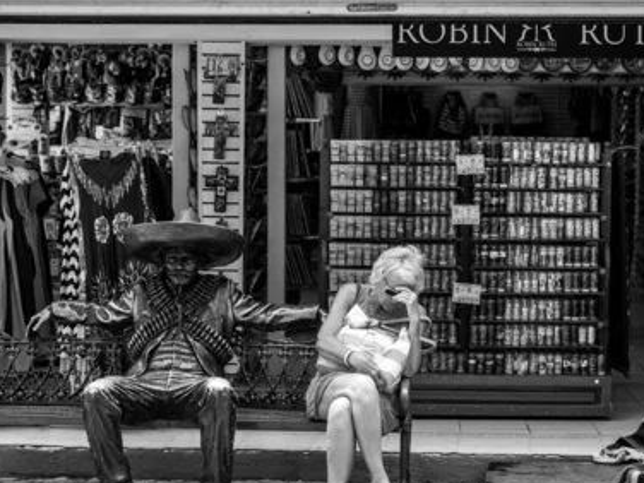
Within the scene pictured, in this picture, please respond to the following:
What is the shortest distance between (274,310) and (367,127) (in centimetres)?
571

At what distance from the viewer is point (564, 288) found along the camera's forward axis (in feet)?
29.3

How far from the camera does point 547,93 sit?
14894 mm

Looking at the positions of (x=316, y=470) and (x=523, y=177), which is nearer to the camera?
(x=316, y=470)

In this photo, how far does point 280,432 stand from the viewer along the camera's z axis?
8199 mm

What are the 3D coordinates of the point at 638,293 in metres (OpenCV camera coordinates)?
(3.73, 0.62, 16.18)

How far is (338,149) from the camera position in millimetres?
8954

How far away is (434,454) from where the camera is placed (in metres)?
7.53

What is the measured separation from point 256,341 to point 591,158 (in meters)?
2.77

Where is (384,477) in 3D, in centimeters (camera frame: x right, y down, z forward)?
(30, 112, 656)

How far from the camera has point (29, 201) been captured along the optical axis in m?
8.95

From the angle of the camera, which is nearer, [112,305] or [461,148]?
[112,305]

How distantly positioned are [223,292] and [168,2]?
1.97 metres

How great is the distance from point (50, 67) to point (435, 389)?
377 cm

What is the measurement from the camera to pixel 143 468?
7592 mm

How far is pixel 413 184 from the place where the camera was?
895cm

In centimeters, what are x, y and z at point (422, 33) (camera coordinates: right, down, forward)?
(62, -128, 847)

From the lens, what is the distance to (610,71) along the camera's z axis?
9930 millimetres

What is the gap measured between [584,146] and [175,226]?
3210mm

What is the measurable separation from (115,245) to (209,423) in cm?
284
